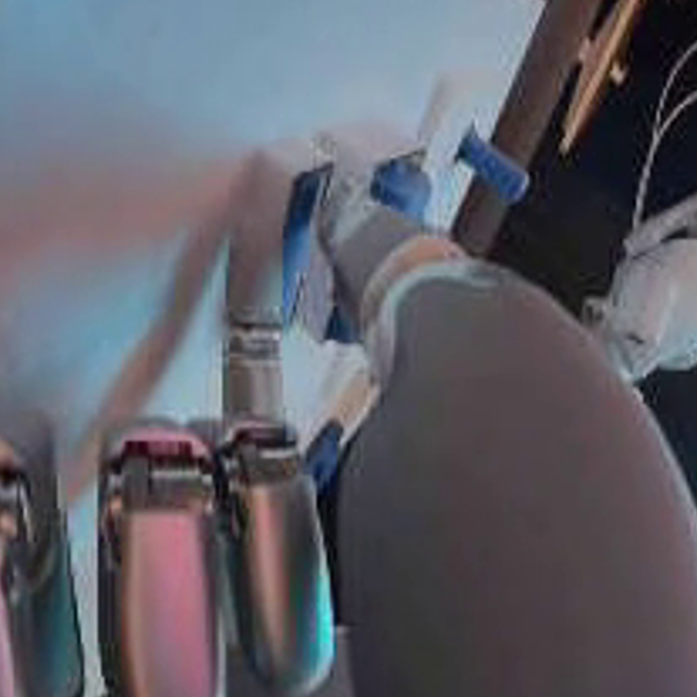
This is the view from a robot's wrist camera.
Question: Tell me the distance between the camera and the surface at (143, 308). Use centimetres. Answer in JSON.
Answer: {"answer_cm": 10.9}

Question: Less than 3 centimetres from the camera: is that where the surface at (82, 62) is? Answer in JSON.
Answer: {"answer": false}

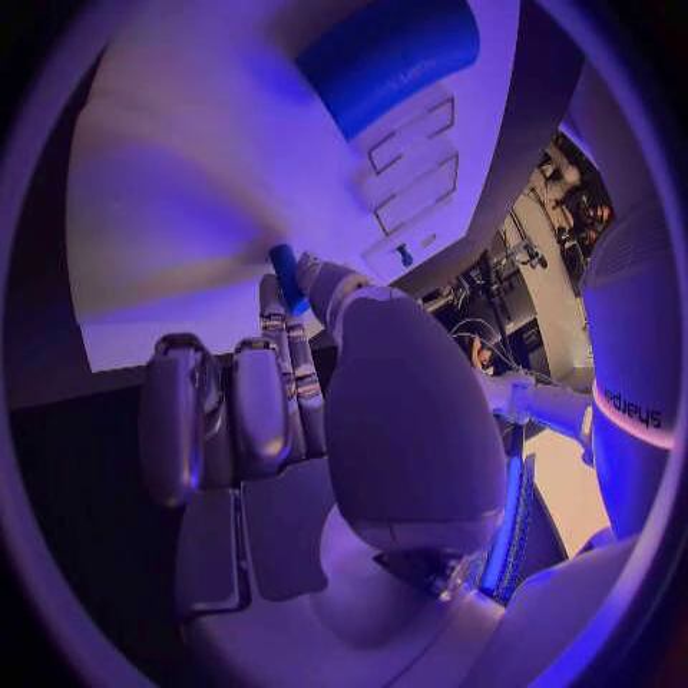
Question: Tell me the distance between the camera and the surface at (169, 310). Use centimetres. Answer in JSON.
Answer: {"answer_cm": 11.6}

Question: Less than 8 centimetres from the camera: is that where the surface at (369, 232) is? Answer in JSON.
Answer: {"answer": false}

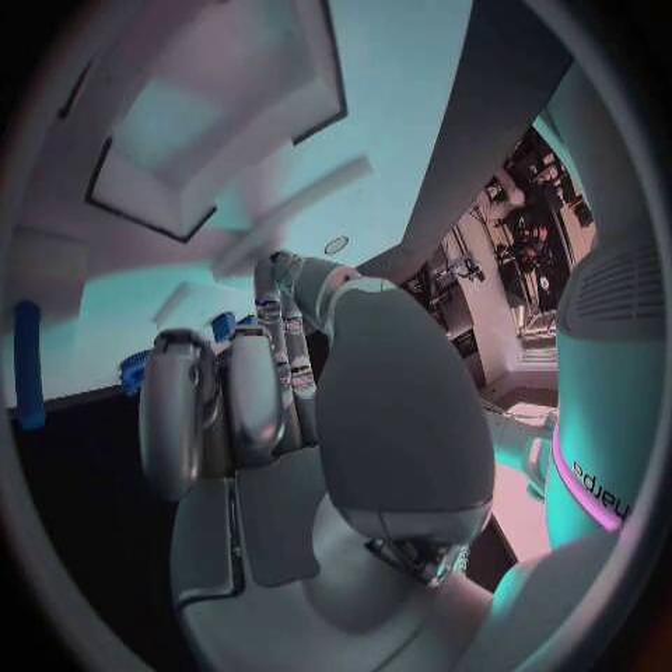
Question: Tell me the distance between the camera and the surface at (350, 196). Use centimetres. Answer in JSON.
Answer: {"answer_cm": 10.7}

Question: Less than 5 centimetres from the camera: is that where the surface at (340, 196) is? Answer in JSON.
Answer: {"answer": false}

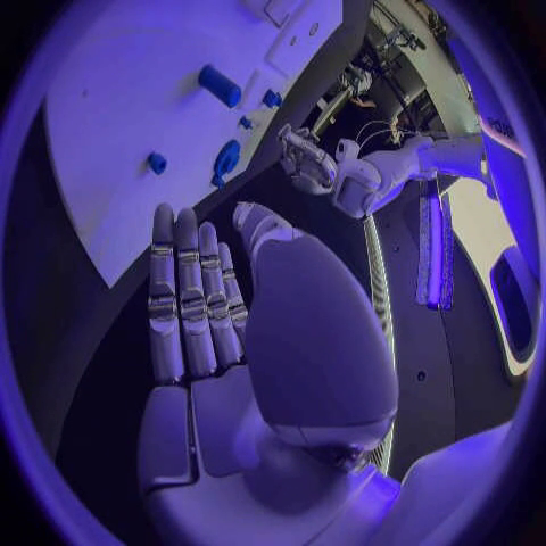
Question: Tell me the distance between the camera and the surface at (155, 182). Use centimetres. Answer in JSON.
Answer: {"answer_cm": 13.1}

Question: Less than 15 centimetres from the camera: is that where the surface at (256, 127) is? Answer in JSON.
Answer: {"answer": false}

